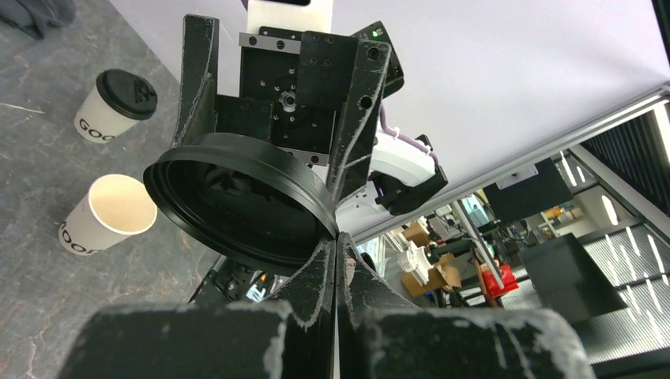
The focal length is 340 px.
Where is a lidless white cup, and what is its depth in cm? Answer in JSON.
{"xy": [114, 212], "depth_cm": 50.4}
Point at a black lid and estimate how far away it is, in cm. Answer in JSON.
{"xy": [126, 91], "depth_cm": 52.9}
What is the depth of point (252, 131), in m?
0.254
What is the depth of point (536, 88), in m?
0.767
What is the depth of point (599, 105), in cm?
77.1
